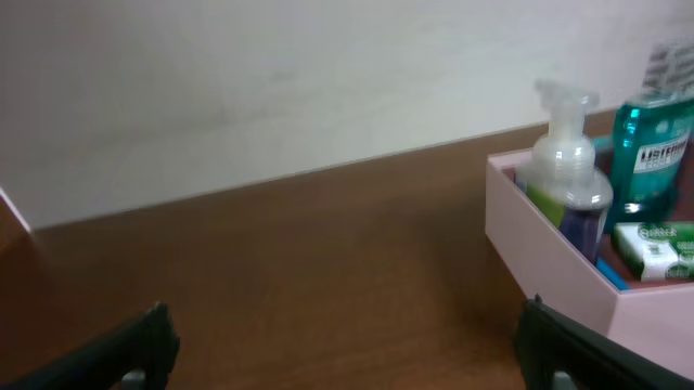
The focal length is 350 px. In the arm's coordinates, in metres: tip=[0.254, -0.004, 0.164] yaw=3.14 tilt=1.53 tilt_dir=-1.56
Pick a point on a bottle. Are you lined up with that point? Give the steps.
Bottle: at (560, 180)
Where the gripper would land if it went straight down: below the picture
Error right in the picture ≈ 0.155 m
Error up in the picture ≈ 0.178 m
Picture right, in the arm's axes = (cos(yaw), sin(yaw)) = (cos(3.14), sin(3.14)) = (-1.000, 0.002)
Picture up, in the arm's axes = (-sin(yaw), cos(yaw)) = (-0.002, -1.000)
Move = error right · picture right + error up · picture up = 0.155 · (-1.000, 0.002) + 0.178 · (-0.002, -1.000) = (-0.155, -0.178) m
Target = tip + move = (0.254, -0.004) + (-0.155, -0.178) = (0.099, -0.182) m
Length of the move = √((-0.155)² + (-0.178)²) = 0.236 m
Lined up (within 0.02 m)? 0.236 ≥ 0.02, so no
